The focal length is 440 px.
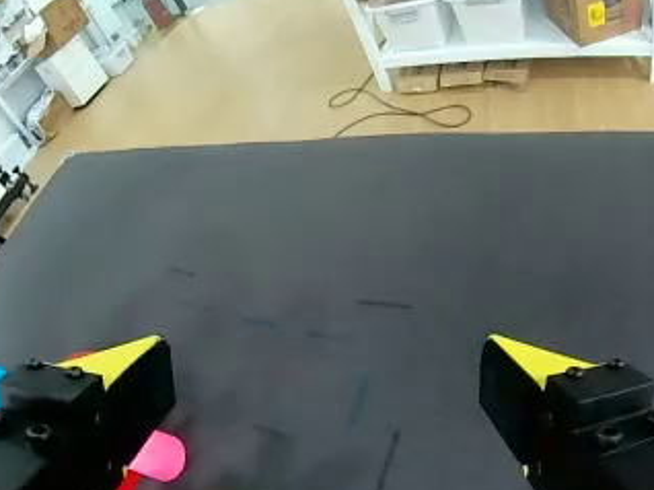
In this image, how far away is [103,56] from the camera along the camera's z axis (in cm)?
353.7

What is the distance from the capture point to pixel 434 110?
1.513 m

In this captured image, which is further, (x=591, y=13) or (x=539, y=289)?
(x=591, y=13)

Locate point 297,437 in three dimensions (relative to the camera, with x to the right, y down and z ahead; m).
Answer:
(-0.022, 0.136, 0.286)

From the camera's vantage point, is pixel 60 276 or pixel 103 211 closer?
pixel 60 276

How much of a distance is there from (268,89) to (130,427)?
2.210 metres

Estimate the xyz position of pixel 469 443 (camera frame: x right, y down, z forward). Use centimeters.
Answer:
(8.5, 12.4, 23.8)

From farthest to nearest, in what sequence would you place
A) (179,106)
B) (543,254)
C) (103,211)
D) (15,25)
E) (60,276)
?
1. (15,25)
2. (179,106)
3. (103,211)
4. (60,276)
5. (543,254)

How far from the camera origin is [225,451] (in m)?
0.298

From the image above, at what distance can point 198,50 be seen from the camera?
2.961 m

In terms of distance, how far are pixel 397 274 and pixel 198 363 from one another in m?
0.185

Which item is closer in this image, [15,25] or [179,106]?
[179,106]

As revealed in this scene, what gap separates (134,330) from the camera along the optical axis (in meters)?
0.410

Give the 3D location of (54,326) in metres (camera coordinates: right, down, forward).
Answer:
(-0.347, 0.114, 0.472)

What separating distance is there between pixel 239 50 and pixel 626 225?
278.7 cm

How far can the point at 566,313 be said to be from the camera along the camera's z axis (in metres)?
0.256

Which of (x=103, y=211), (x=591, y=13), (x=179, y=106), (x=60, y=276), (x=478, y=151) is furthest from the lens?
(x=179, y=106)

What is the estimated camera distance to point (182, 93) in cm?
256.2

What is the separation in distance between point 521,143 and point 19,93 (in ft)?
14.901

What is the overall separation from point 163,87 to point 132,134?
0.495m

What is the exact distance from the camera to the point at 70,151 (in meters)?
2.918

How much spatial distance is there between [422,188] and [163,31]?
14.335ft

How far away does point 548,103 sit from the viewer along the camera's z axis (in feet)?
4.246
